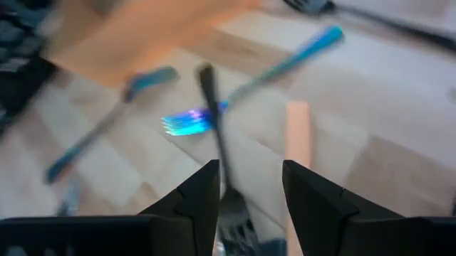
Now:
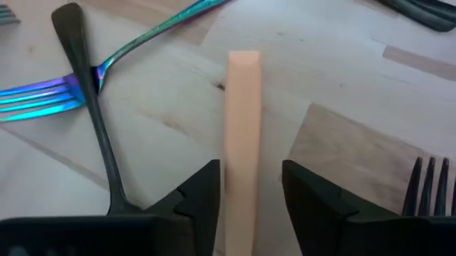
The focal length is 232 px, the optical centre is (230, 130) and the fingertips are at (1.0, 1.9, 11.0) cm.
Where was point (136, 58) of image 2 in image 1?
[245, 98]
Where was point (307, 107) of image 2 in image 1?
[366, 136]
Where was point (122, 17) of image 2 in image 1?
[237, 71]
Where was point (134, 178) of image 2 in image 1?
[238, 176]
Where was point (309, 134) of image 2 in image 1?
[368, 158]
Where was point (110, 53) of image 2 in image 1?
[228, 94]
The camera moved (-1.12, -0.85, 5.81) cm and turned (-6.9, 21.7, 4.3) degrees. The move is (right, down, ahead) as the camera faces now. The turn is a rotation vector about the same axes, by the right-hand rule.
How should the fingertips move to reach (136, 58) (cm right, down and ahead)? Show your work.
In image 1: (245, 98)
Lens distortion: small
Without the rotation = (245, 98) rotated by (6.9, -21.7, -4.3) degrees = (150, 68)
Parallax in x = 150 − 136 = 14 px
Pixels from centre = 150 − 230 = -80 px
Depth = (focal length × move right − pixels from centre × move ahead) ÷ parallax = (232 × (-1.12) − (-80) × 5.81) ÷ 14 = (-259.84 − (-464.8)) ÷ 14 = 204.96 ÷ 14 = 14.6 cm
Right of the camera = (x − centre x) × depth ÷ focal length = (136 − 230) × 14.6 ÷ 232 = -5.9 cm
Down from the camera = (y − centre y) × depth ÷ focal length = (58 − 130) × 14.6 ÷ 232 = -4.5 cm
From the fingertips = (right, down, depth) − fingertips = (-5.9, -4.5, 14.6) − (1.0, 1.9, 11.0) = (-6.9, -6.4, 3.6) cm
If I closed now, would that point be between the fingertips? no
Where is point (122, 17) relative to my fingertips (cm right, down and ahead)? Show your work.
In image 1: (237, 71)
Lens distortion: small
Without the rotation = (237, 71) rotated by (6.9, -21.7, -4.3) degrees = (138, 38)
Parallax in y = 38 − 17 = 21 px
Pixels from centre = 38 − 130 = -92 px
Depth = (focal length × move down − pixels from centre × move ahead) ÷ parallax = (232 × (-0.85) − (-92) × 5.81) ÷ 21 = (-197.2 − (-534.52)) ÷ 21 = 337.32 ÷ 21 = 16.1 cm
Right of the camera = (x − centre x) × depth ÷ focal length = (122 − 230) × 16.1 ÷ 232 = -7.5 cm
Down from the camera = (y − centre y) × depth ÷ focal length = (17 − 130) × 16.1 ÷ 232 = -7.8 cm
From the fingertips = (right, down, depth) − fingertips = (-7.5, -7.8, 16.1) − (1.0, 1.9, 11.0) = (-8.5, -9.7, 5.1) cm
If I closed now, would that point be between the fingertips? no
